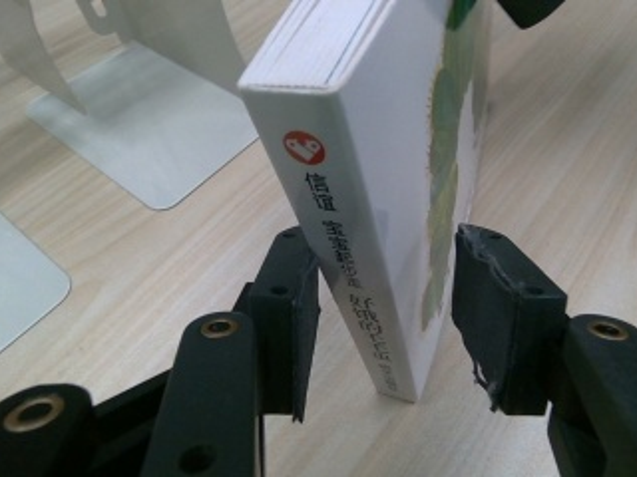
From the spot at pixel (140, 309) to the book at (379, 150) it is 15.2 centimetres.
As for the book at (379, 150) and the spot at pixel (588, 26), the farther away is the spot at pixel (588, 26).
The spot at pixel (217, 56) and the spot at pixel (273, 231) are 11.3 centimetres apart.
The estimated distance from the spot at pixel (588, 26) to the spot at pixel (132, 185) is 30.4 centimetres.
The image puts the spot at pixel (140, 309) at a depth of 18.8 centimetres.
Of the spot at pixel (614, 235) and the spot at pixel (132, 185), the one with the larger depth is the spot at pixel (132, 185).
